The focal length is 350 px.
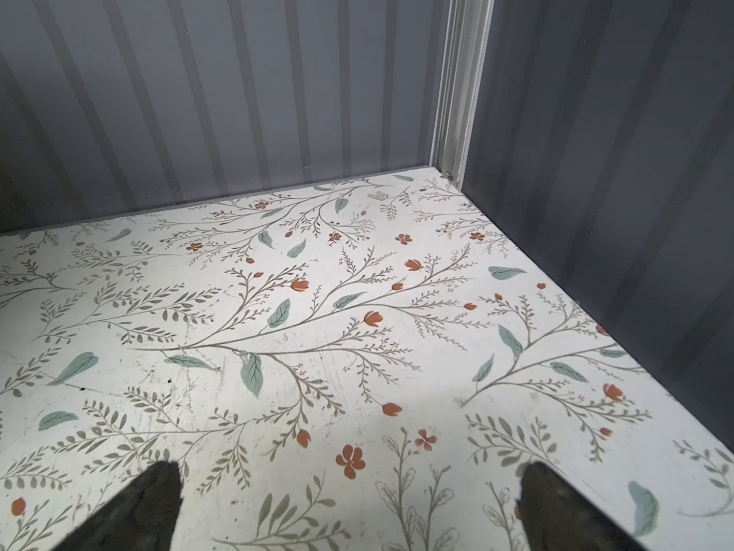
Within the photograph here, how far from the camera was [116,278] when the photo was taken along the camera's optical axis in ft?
1.016

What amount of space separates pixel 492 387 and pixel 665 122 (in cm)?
22.1

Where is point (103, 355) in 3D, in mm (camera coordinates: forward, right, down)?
(247, -194, 55)

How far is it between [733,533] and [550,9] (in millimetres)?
392

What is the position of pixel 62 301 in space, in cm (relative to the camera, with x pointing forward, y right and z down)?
(28.7, -26.1, 2.1)

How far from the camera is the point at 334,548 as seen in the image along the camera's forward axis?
0.168m

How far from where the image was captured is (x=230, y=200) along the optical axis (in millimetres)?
424

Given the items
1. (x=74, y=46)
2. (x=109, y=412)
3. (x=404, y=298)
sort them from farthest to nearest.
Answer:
1. (x=74, y=46)
2. (x=404, y=298)
3. (x=109, y=412)

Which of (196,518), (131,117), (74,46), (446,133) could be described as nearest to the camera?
(196,518)

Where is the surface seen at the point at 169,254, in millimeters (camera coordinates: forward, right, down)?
(335, -195, -19)

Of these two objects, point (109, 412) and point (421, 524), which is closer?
point (421, 524)

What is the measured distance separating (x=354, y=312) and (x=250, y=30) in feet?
0.971

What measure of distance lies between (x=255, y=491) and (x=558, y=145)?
0.384 metres

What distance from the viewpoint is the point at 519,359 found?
25.4 centimetres

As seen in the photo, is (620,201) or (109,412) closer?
(109,412)

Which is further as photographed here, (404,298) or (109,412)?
(404,298)

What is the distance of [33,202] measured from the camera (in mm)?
388

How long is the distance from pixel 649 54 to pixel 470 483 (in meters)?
0.309

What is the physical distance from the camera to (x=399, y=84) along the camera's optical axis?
435 mm

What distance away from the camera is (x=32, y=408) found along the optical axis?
0.707 ft

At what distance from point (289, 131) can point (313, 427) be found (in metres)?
0.337

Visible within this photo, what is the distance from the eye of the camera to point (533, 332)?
10.75 inches

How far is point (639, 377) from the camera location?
24.5cm
